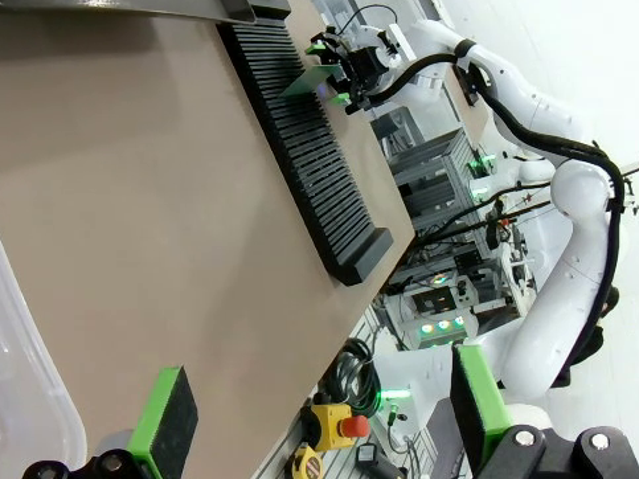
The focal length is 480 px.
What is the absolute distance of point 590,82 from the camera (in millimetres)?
3468

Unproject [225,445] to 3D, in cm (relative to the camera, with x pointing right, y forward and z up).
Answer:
(-9.5, 45.5, -21.1)

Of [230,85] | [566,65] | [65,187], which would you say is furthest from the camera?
[566,65]

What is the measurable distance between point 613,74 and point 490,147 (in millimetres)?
1507

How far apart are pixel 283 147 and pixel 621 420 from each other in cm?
370.4

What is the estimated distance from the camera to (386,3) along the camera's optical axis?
11.724ft

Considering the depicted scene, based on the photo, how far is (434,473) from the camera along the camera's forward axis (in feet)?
4.049

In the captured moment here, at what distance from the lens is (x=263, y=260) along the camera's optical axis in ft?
1.972

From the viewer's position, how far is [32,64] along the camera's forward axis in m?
0.376

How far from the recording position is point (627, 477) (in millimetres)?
74

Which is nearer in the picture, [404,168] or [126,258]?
[126,258]

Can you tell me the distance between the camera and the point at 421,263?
291.6 cm

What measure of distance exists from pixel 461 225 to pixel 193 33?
218.4 cm

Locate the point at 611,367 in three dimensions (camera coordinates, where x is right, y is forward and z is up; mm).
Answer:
(2494, 3470, -1092)

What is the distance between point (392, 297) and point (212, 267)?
2.620 m

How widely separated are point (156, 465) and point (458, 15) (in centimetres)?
427.0

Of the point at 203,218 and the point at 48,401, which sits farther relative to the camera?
the point at 203,218

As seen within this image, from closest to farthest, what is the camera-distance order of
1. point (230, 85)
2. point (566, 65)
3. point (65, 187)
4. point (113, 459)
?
point (113, 459) → point (65, 187) → point (230, 85) → point (566, 65)

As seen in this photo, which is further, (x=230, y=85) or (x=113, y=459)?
(x=230, y=85)

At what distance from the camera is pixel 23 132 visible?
1.167ft

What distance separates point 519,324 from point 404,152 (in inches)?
86.88

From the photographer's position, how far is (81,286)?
37.3cm

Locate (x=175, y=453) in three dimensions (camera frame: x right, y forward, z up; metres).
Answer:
(-0.038, 0.115, -0.057)
